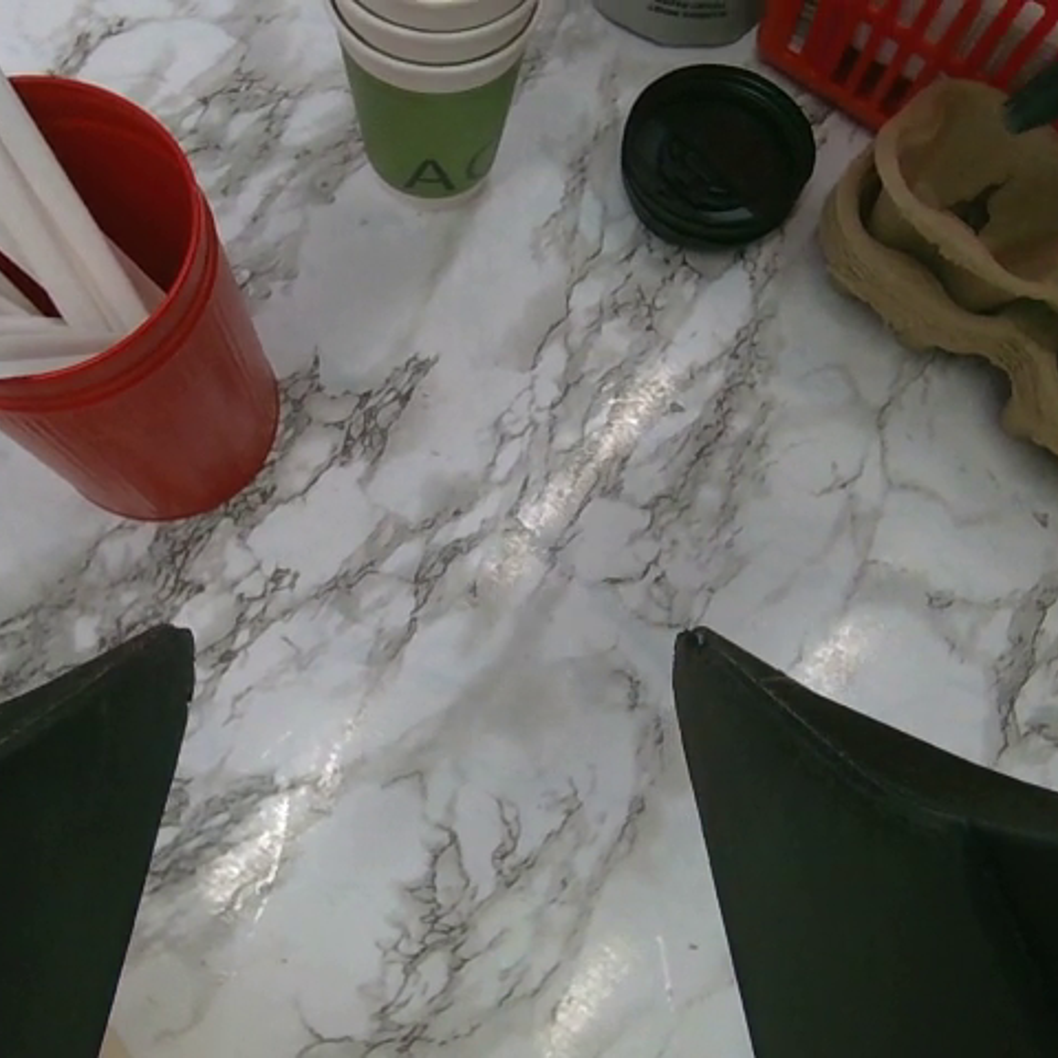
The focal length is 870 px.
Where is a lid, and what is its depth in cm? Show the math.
Position in the image: (717, 142)
Edges: (622, 155), (814, 155)
Size in pixels = 814 - 622 = 192 px
Physical size ~ 9.2 cm
Distance = focal length * physical size / size in pixels = 870 * 9.2 / 192 = 41.7 cm
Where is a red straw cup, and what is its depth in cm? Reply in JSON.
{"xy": [159, 428], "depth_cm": 30.1}
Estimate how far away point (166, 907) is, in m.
0.35
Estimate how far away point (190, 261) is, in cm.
25.7
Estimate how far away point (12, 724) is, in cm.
9.9
